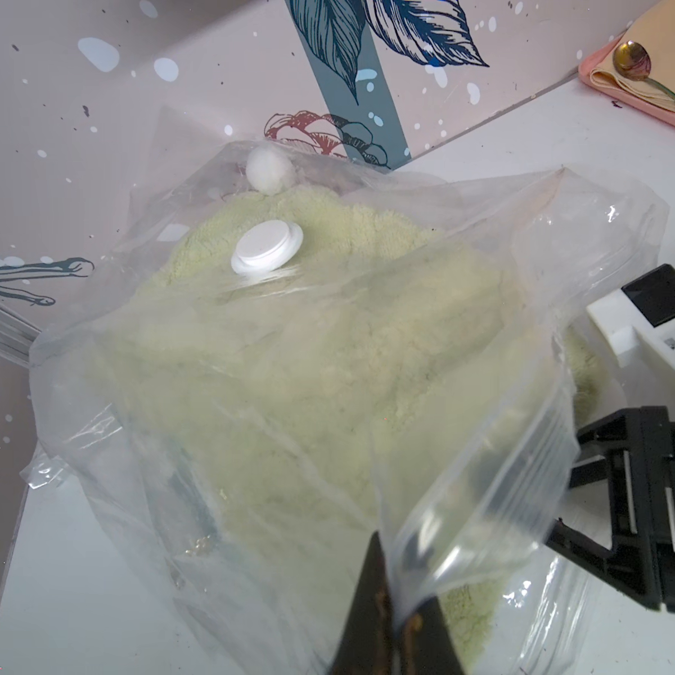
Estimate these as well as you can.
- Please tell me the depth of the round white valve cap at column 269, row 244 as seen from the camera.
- about 0.278 m
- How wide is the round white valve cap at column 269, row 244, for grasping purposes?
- about 0.058 m
